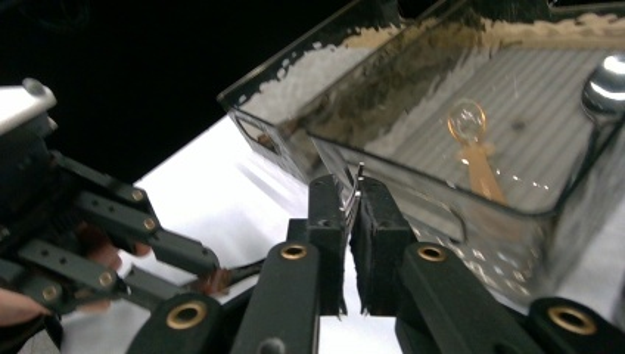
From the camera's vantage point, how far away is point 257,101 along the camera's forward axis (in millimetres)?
391

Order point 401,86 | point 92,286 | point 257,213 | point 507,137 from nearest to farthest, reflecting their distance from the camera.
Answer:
point 92,286
point 507,137
point 401,86
point 257,213

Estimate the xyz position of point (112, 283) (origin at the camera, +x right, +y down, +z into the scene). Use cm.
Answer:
(-9.6, 5.1, 15.4)

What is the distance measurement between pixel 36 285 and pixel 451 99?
13.05 inches

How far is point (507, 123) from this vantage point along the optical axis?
253mm

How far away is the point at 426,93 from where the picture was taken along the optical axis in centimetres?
29.3

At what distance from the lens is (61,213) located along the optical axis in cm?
17.8

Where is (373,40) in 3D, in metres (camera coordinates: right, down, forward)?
(0.088, -0.196, 0.454)

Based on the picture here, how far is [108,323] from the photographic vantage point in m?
0.287

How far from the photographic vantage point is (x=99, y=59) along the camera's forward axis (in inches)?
30.67

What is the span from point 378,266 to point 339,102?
20.6cm

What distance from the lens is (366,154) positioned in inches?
6.95

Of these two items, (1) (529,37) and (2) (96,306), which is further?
(1) (529,37)

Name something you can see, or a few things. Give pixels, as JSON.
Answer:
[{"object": "tines", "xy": [355, 193]}]

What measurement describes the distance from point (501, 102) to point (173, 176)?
40.4cm

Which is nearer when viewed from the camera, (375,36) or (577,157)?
(577,157)

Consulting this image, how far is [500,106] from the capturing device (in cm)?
27.1

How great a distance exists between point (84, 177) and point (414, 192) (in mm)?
189
